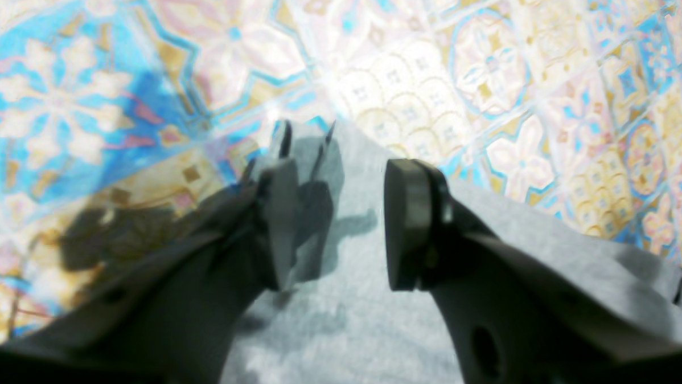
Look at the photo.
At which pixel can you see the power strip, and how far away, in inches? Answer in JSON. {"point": null, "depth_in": null}
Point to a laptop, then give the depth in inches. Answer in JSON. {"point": null, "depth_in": null}
